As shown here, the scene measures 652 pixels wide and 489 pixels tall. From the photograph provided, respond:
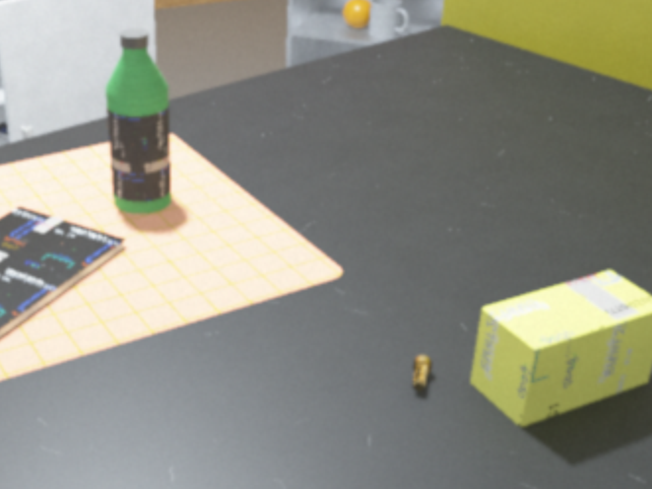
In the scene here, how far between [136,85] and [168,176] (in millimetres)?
115

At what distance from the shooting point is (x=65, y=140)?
48.64 inches

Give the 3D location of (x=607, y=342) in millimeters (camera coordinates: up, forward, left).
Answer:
(-77, 799, -219)

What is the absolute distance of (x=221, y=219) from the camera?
1069 mm

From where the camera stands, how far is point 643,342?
2.703 ft

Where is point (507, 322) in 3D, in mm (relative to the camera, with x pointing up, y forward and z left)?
(-61, 786, -140)

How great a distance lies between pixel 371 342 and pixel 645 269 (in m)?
0.315

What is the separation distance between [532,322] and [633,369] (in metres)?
0.110

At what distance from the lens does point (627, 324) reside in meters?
0.801

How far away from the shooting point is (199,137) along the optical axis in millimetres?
1262

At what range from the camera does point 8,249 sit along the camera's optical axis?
3.186 ft

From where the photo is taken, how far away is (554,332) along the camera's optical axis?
2.552ft

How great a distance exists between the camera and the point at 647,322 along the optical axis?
2.669 ft

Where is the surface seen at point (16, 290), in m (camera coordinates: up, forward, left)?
(-0.044, 0.905, 0.293)

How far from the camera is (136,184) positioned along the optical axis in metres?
1.054
